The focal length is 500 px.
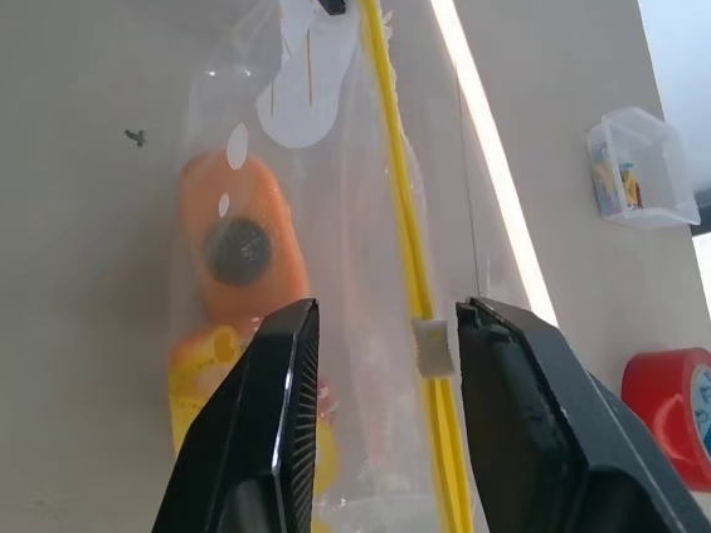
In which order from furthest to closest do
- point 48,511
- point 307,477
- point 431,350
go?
point 48,511 → point 431,350 → point 307,477

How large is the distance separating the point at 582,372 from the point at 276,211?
0.134 metres

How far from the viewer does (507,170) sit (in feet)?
1.250

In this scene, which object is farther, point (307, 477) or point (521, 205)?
point (521, 205)

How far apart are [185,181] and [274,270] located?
0.069m

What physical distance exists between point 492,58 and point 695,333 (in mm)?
363

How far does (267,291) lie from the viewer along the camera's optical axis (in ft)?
0.542

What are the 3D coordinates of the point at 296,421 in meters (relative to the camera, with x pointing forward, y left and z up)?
(0.066, 0.008, -0.021)

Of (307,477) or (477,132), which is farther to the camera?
(477,132)

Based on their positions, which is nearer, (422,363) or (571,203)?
(422,363)

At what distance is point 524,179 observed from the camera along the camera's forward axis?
1.286 ft

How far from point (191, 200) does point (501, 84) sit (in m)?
0.301

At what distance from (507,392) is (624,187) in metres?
0.480

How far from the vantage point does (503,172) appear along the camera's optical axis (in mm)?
377

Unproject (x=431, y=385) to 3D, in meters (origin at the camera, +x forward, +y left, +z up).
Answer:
(0.096, -0.015, -0.023)

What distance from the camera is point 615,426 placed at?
6.0 centimetres

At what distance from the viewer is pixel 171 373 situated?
0.144 meters

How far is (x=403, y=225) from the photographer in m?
0.098

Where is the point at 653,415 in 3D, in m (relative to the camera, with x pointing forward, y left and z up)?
(0.389, -0.233, -0.117)

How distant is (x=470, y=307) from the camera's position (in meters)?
0.089

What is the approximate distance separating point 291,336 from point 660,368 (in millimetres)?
427

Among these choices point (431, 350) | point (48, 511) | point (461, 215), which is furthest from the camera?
point (461, 215)

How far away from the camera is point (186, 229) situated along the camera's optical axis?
20.2 centimetres
